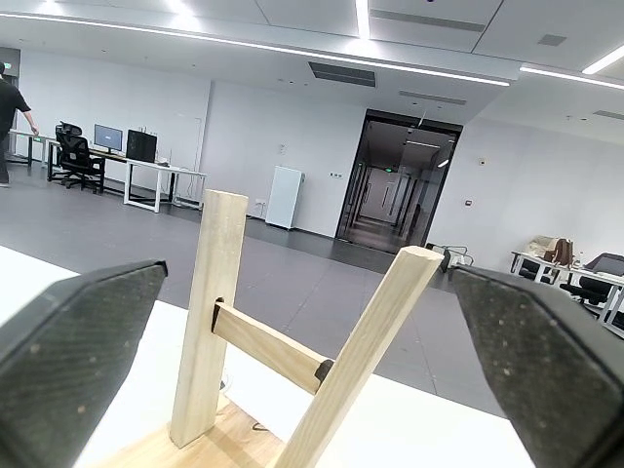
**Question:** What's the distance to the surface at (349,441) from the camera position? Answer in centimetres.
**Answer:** 31.3

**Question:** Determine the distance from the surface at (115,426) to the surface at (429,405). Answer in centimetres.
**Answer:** 37.1

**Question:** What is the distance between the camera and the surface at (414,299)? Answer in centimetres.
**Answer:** 16.5

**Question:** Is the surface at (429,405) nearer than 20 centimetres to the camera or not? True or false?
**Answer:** false

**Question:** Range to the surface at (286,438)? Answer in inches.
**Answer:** 11.6

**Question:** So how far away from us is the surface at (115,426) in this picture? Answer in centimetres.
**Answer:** 26.5

